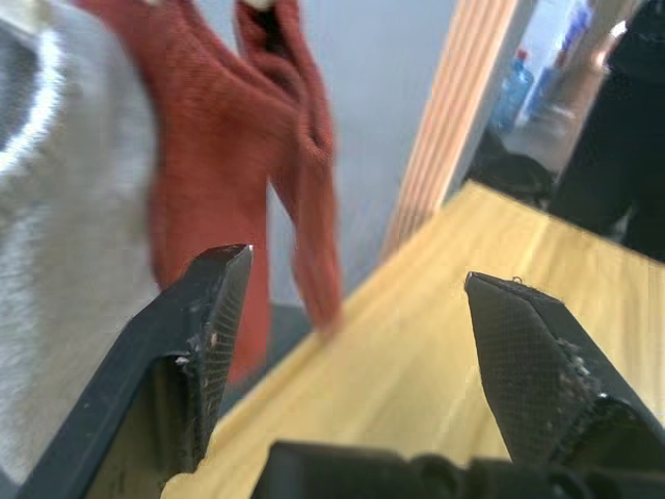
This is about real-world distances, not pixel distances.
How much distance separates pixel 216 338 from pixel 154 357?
12 mm

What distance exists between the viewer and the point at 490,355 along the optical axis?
92 mm

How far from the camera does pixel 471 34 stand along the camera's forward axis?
12.90 inches

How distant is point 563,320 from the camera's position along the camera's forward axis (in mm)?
73

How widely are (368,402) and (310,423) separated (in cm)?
3.5

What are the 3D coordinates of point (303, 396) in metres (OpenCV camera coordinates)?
(-0.016, 0.084, 0.237)

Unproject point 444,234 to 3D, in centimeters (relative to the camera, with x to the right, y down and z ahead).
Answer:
(10.1, -1.6, 36.7)

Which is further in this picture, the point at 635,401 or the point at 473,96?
the point at 473,96

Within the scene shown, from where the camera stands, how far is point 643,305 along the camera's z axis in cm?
31.6

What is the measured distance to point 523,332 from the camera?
77 mm

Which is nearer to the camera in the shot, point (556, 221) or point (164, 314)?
point (164, 314)

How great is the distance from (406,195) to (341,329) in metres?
0.200

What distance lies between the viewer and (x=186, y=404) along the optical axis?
6.6 cm

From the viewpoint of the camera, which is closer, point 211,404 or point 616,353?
point 211,404

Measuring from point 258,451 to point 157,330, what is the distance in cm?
17.3

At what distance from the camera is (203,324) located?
0.066m

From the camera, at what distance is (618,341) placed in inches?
11.14

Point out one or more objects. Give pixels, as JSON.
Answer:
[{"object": "grey sock", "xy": [52, 239]}, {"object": "red socks", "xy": [223, 136]}]
